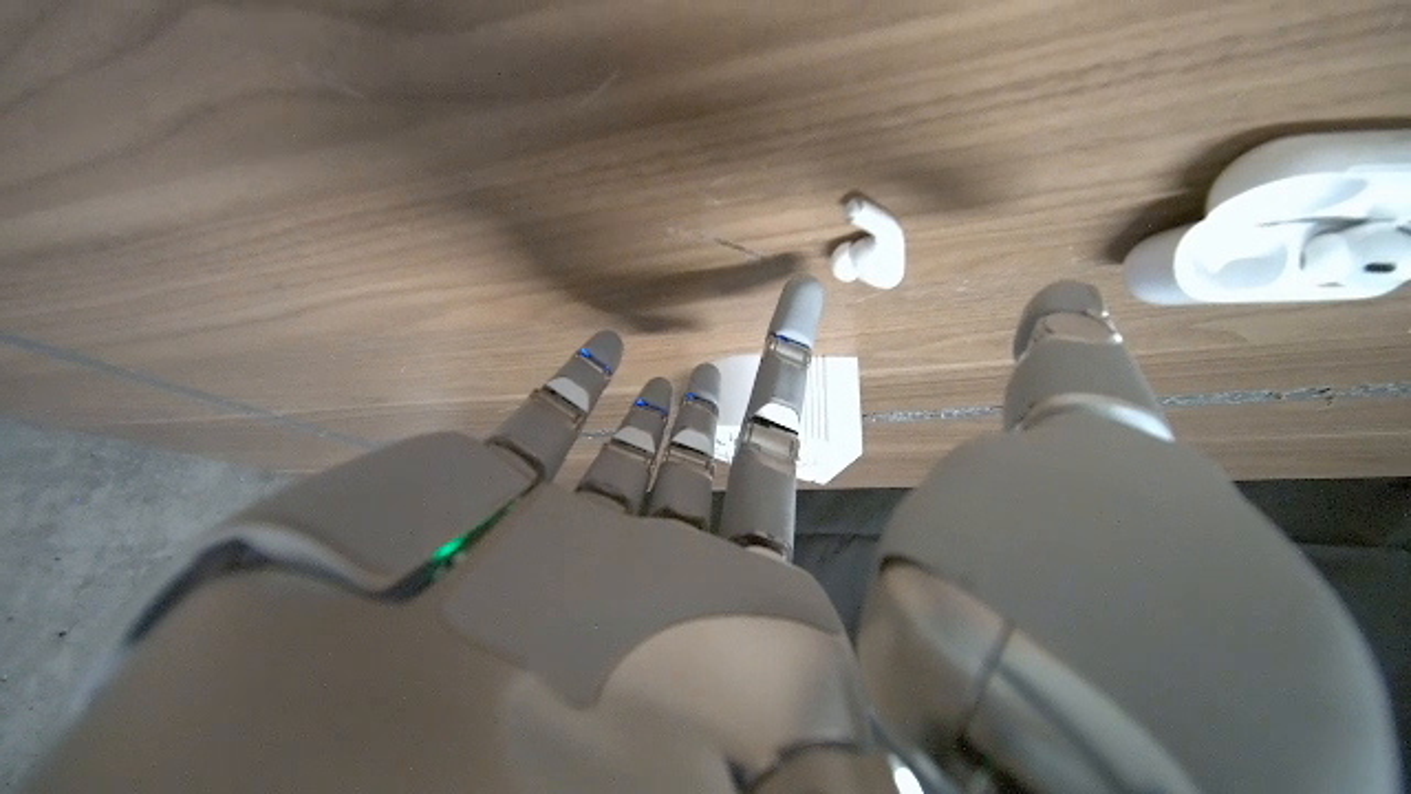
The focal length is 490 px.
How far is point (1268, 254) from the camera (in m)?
0.135
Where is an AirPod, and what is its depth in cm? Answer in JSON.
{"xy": [869, 261], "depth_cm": 16.1}
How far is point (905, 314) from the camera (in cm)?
20.4
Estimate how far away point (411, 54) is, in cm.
10.6
